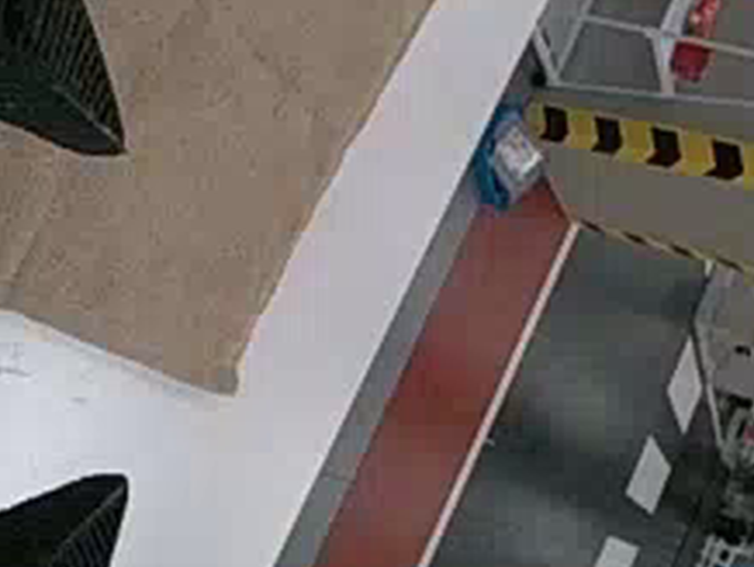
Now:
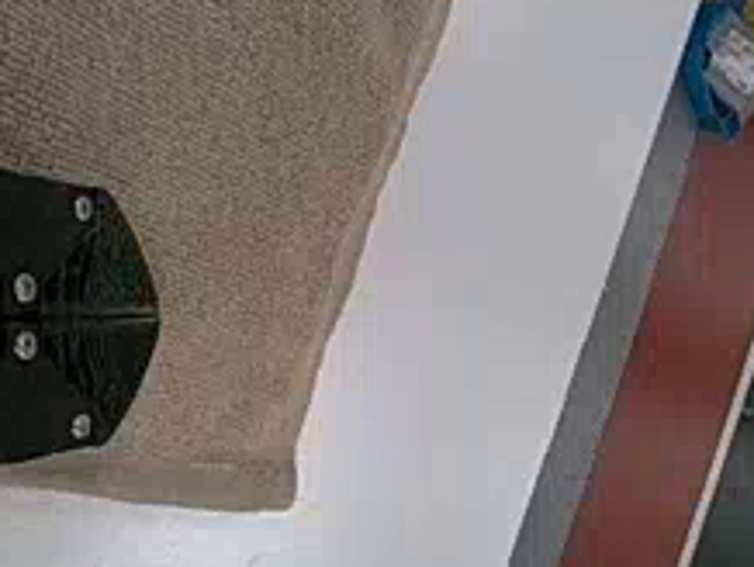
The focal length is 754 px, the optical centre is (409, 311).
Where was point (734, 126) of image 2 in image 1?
[506, 203]
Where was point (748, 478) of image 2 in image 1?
[483, 501]
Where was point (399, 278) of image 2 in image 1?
[300, 287]
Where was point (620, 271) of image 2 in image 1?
[401, 308]
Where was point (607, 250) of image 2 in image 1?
[402, 289]
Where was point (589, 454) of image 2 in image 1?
[355, 462]
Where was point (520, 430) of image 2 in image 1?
[343, 383]
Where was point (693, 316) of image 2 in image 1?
[455, 355]
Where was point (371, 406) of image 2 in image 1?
[276, 352]
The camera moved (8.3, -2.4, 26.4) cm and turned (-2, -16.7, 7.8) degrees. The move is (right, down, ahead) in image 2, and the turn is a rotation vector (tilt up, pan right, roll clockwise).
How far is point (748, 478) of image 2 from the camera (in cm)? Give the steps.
Match in image 1: (483, 501)
Lens distortion: small
Corrected for the turn = (483, 501) rotated by (2, 16.7, -7.8) degrees = (742, 459)
Disparity in y = 459 - 478 = -19 px
Pixels from centre = 459 - 311 = 148 px
Depth = (focal length * move down - pixels from centre * move ahead) / disparity = (754 * (-2.4) - 148 * 26.4) / (-19) = (-1809.6 - 3907.2) / (-19) = -5716.8 / (-19) = 300.9 cm
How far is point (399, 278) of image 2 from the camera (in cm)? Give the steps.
Match in image 1: (300, 287)
Lens distortion: small
Corrected for the turn = (300, 287) rotated by (2, 16.7, -7.8) degrees = (517, 261)
Disparity in x = 517 - 399 = 118 px
Pixels from centre = 517 - 409 = 108 px
Depth = (focal length * move right - pixels from centre * move ahead) / disparity = (754 * 8.3 - 108 * 26.4) / 118 = (6258.2 - 2851.2) / 118 = 3407 / 118 = 28.9 cm
